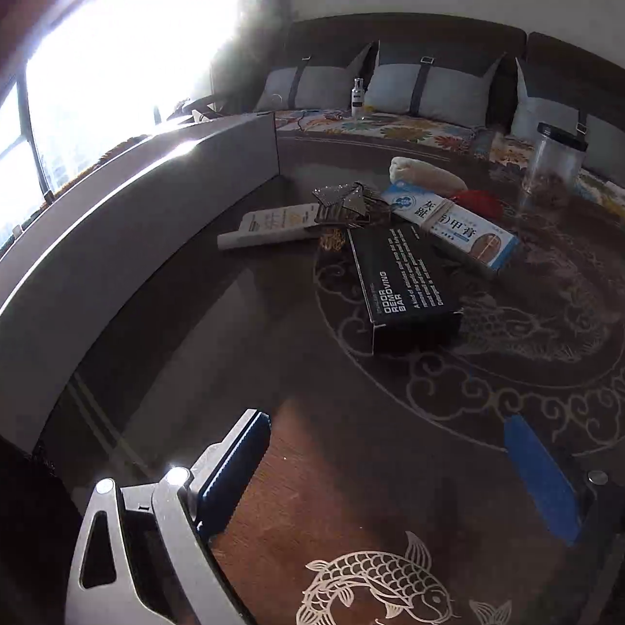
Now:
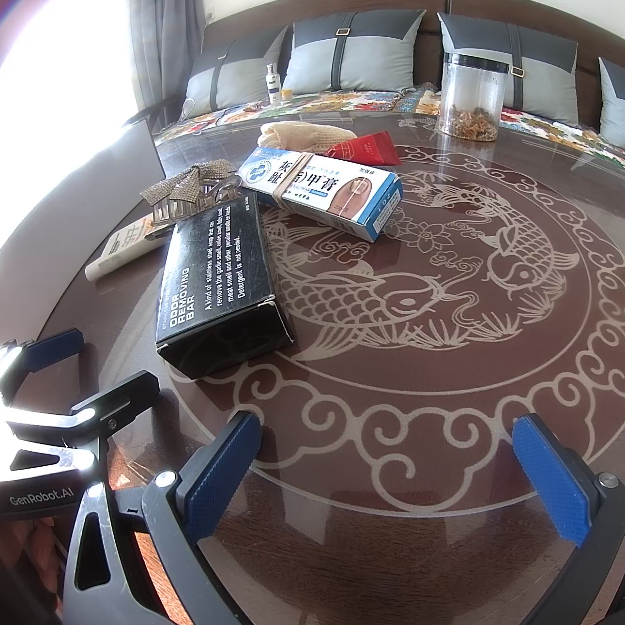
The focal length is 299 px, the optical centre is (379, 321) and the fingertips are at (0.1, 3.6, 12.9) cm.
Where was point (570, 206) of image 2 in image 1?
[617, 274]
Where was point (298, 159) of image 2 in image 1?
[442, 203]
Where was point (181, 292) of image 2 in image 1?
[386, 289]
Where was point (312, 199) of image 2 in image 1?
[455, 240]
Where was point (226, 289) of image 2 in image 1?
[426, 296]
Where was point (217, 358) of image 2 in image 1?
[404, 342]
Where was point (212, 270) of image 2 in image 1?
[409, 279]
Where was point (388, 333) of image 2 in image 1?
[509, 346]
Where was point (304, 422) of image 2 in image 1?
[463, 392]
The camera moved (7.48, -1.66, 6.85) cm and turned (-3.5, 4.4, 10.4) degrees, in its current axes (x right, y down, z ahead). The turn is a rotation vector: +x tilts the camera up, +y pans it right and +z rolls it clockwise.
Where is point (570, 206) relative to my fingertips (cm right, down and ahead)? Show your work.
Match in image 1: (617, 274)
Lens distortion: too large to triangulate
Depth by eye ~ 22.4 cm
Right of the camera ~ 18.1 cm
Down from the camera ~ -10.9 cm
Offset = (right, down, depth) - fingertips = (18.1, -10.9, 22.4) - (0.1, 3.6, 12.9) = (18.0, -14.5, 9.5) cm
If I closed now, would that point be between the fingertips? no
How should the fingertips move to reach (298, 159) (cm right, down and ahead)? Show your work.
Match in image 1: (442, 203)
Lens distortion: too large to triangulate
Depth by eye ~ 18.5 cm
Right of the camera ~ -5.7 cm
Down from the camera ~ -11.6 cm
Offset = (right, down, depth) - fingertips = (-5.7, -11.6, 18.5) - (0.1, 3.6, 12.9) = (-5.8, -15.2, 5.6) cm
If I closed now, would that point be between the fingertips? no
